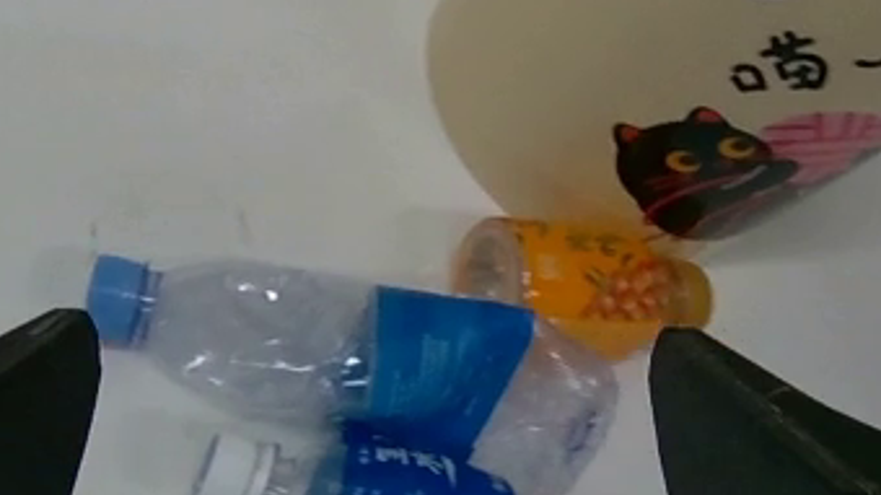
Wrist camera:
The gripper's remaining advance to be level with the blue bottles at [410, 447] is 9.9 cm.
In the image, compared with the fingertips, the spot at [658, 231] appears higher.
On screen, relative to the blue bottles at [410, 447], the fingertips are higher.
